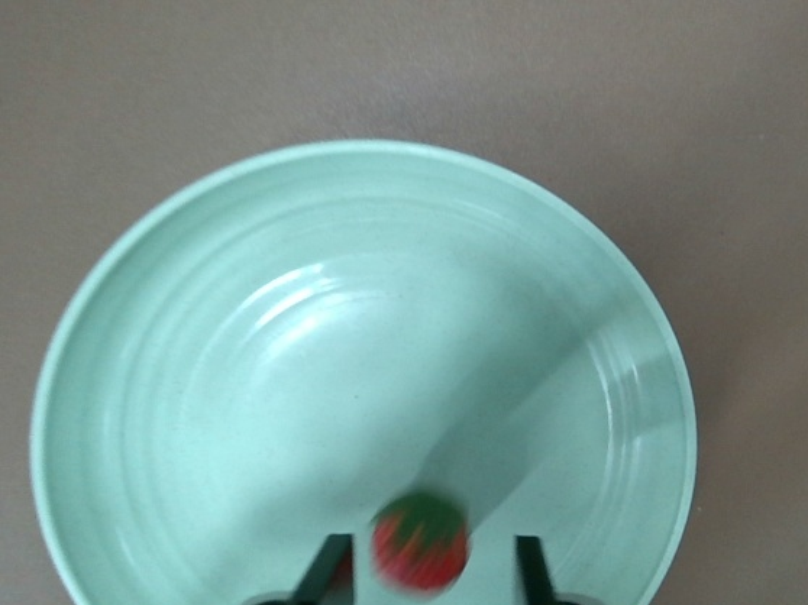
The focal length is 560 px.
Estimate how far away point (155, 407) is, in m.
0.178
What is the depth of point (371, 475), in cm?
18.9
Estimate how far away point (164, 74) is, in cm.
16.5
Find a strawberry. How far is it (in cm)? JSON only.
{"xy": [420, 546], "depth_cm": 17.1}
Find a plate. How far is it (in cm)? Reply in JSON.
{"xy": [342, 322], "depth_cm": 17.9}
